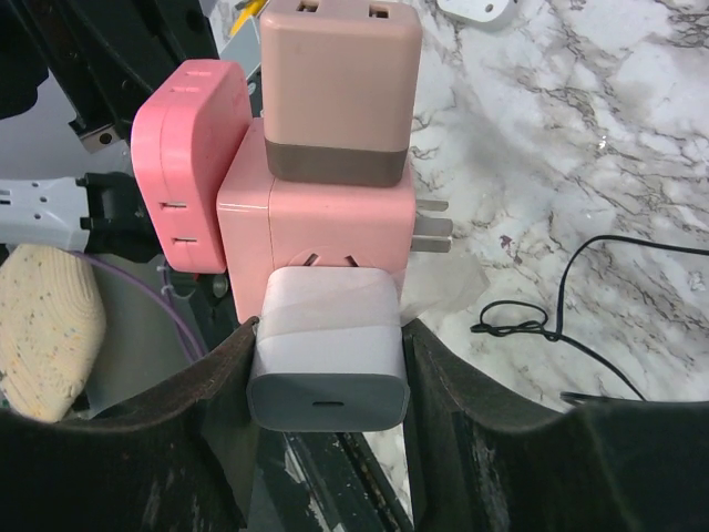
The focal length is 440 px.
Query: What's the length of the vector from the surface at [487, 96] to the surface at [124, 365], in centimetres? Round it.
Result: Around 68cm.
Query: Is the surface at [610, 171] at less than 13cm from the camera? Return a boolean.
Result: False
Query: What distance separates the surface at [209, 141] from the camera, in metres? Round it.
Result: About 0.13m.
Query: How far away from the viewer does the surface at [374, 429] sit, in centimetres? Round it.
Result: Its depth is about 12cm.
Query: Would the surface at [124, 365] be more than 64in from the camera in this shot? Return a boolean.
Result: False
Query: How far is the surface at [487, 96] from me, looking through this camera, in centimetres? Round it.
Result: Looks like 33cm.
